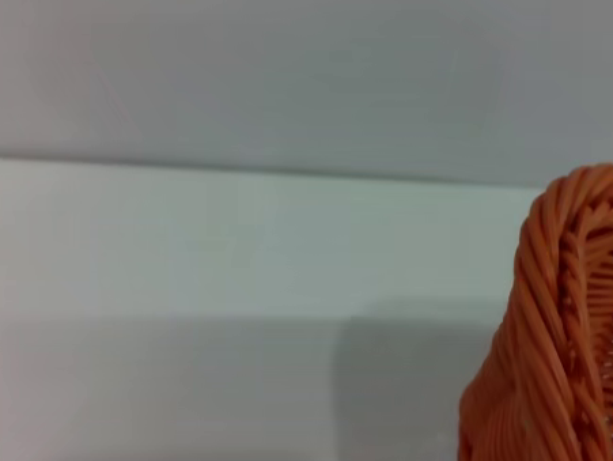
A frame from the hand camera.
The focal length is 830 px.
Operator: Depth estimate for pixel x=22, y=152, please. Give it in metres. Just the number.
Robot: 0.436
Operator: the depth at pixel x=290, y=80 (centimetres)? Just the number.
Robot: 40.7
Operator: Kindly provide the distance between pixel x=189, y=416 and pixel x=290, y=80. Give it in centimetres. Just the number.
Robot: 16.7
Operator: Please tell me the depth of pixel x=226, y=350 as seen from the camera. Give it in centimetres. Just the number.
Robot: 37.2
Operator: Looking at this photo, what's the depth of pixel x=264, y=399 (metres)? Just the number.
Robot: 0.358
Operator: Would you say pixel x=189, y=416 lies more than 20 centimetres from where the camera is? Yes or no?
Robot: yes
